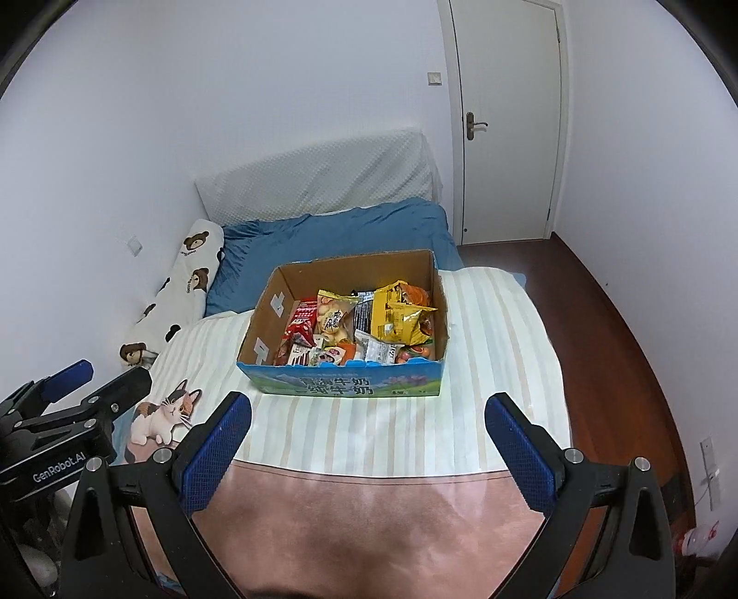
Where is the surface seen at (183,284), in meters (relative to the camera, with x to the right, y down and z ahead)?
(-0.921, -0.127, 1.212)

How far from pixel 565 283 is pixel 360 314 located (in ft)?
5.713

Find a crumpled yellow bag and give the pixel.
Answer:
(406, 318)

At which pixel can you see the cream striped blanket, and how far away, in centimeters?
[498, 350], 52.3 centimeters

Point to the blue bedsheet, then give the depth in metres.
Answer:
(342, 235), 1.535 metres

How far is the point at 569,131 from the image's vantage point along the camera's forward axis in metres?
1.338

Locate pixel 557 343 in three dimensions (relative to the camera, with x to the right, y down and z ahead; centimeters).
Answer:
(105.7, 18.7, 133.5)

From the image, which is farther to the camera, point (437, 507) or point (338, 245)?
point (338, 245)

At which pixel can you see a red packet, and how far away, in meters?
[302,320], 0.641 meters

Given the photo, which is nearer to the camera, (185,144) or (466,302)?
(466,302)

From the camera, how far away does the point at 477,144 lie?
1.567 metres

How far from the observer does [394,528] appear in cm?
34.7

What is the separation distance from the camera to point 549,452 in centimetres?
7.4

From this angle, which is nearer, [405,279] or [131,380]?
[131,380]

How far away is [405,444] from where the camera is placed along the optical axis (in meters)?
0.445

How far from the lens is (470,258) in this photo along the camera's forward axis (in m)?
2.009

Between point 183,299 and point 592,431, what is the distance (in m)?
2.031

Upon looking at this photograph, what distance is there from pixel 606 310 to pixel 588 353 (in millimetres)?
449

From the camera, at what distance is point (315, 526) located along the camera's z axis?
36.4cm

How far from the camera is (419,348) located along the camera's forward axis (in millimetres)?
525

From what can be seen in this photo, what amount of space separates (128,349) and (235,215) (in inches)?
44.91

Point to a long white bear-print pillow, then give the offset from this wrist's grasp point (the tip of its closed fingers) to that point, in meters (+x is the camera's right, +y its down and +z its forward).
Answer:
(180, 286), offset (-0.933, -0.154, 1.073)
